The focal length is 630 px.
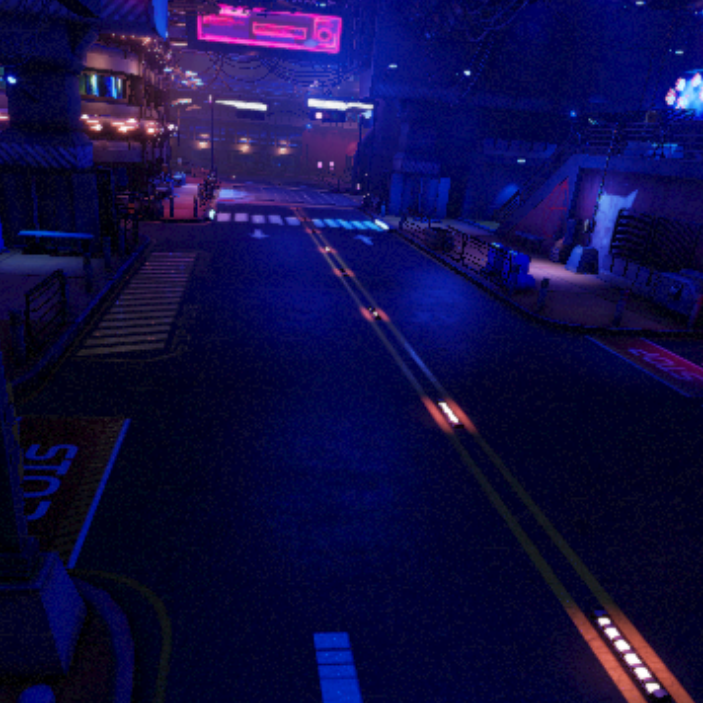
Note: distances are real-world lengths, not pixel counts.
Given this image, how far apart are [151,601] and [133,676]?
120 cm

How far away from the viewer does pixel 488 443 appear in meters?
11.1

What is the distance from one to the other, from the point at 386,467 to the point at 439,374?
16.3 feet

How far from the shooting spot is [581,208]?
30473 millimetres

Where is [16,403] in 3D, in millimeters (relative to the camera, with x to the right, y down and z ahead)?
(-5920, 968, 10856)

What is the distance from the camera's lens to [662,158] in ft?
81.7

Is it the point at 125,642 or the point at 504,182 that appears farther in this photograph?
the point at 504,182

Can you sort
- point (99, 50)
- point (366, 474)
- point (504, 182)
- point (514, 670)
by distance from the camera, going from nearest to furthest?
1. point (514, 670)
2. point (366, 474)
3. point (99, 50)
4. point (504, 182)

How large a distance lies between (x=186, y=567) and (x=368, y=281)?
17.7 m

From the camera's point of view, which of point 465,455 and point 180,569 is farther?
point 465,455

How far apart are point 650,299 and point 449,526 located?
734 inches

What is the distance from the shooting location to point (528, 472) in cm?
1013

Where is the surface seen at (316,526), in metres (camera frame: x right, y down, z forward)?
(-0.47, 2.33, 8.08)

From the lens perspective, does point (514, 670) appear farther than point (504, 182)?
No

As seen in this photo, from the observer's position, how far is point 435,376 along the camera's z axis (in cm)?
1428

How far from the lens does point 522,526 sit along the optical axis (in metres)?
8.56

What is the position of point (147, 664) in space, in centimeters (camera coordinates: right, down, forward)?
(-194, 297, 556)

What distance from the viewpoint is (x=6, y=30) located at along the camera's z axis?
21.7 m

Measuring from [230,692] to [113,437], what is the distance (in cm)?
563

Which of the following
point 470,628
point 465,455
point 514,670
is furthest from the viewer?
point 465,455

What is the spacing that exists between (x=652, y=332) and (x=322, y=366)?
10894 mm

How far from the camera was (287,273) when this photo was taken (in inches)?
944

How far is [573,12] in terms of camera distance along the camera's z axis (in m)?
44.3
